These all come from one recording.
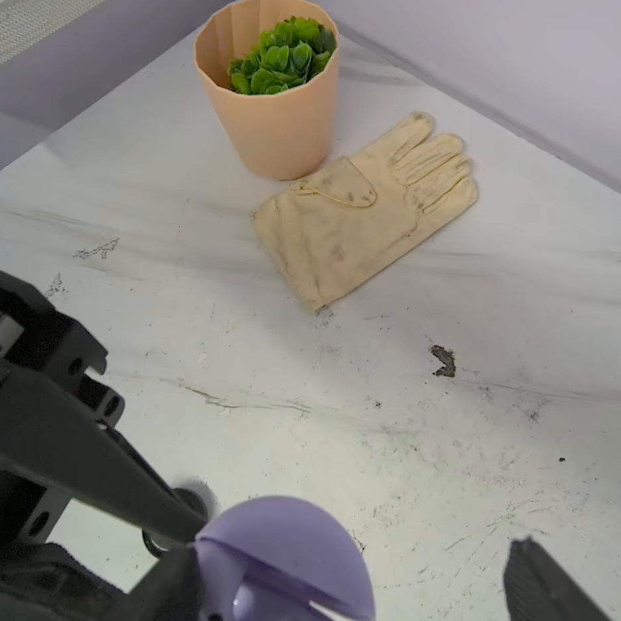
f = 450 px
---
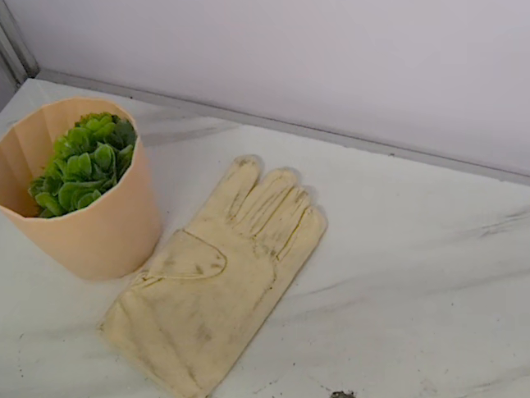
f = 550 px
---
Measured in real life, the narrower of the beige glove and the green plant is the green plant.
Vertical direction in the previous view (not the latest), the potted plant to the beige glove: down.
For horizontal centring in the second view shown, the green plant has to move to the right.
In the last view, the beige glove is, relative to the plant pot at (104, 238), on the right.
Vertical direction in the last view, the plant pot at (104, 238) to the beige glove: down.
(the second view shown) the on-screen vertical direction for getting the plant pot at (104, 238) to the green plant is up
